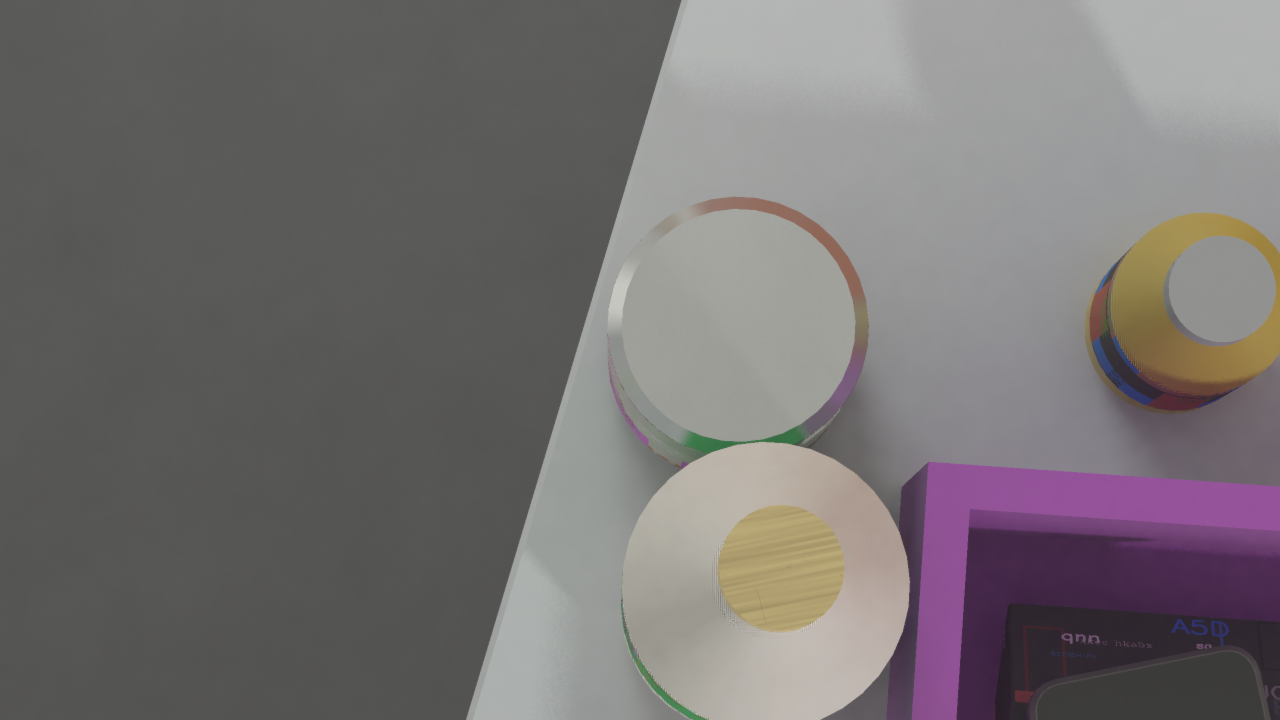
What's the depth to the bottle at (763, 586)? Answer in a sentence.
The depth is 108 centimetres.
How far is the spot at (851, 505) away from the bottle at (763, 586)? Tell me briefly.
~10 centimetres
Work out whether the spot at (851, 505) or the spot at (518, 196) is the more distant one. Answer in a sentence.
I think the spot at (518, 196).
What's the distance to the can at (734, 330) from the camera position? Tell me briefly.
Approximately 128 centimetres.
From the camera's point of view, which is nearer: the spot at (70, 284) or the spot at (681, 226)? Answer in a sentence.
The spot at (681, 226) is closest.
